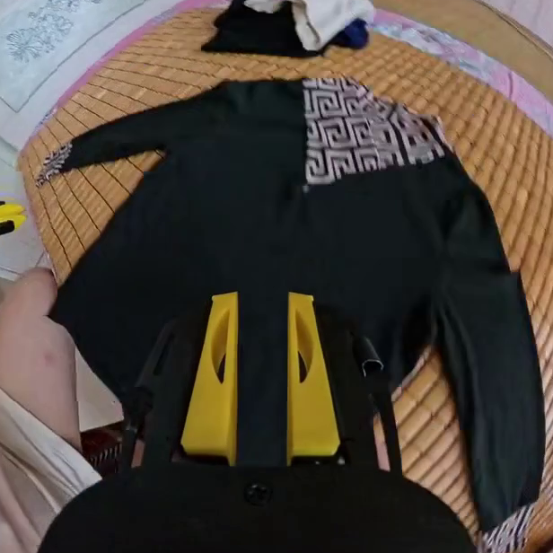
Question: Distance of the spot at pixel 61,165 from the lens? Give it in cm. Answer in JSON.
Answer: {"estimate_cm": 42.3}

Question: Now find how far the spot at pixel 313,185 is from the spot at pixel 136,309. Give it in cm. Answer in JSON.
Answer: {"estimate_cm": 27.4}

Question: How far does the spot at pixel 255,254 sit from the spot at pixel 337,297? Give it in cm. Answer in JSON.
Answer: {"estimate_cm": 10.4}

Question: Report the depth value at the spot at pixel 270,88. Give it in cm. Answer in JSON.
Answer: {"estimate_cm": 35.0}

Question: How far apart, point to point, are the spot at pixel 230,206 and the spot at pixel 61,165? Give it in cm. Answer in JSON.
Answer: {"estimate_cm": 48.4}

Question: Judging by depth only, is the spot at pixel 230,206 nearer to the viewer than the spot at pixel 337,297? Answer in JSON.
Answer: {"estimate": false}

